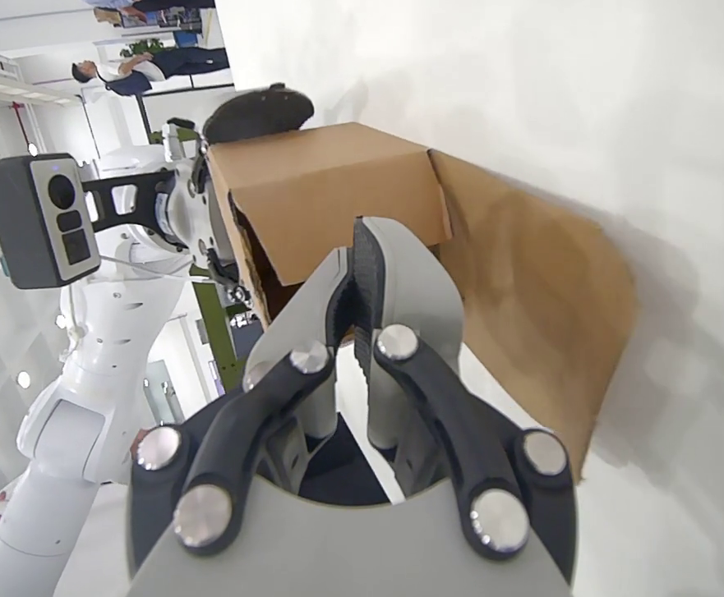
what's the real distance pixel (327, 193) to pixel (292, 195)
In inches, please. Answer: 0.5 in
Q: distance between pixel (276, 264) and pixel (554, 132)? In inches, please. Answer: 3.8 in
Seen from the camera, which is farther off, pixel (486, 140) or pixel (554, 132)? Answer: pixel (486, 140)
Depth to pixel (276, 264), please. In inches, please. Answer: 5.3 in
What's the distance to pixel (650, 489) from the camera position? In inches, please. Answer: 4.3 in
